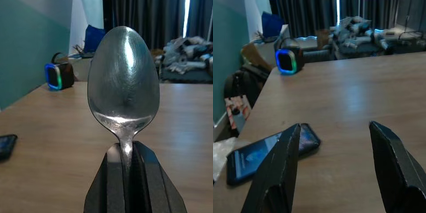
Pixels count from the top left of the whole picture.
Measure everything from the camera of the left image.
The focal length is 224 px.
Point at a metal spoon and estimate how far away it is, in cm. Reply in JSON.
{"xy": [122, 83], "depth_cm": 12.1}
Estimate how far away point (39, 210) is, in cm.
26.1
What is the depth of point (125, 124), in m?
0.122
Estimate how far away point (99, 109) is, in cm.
12.9
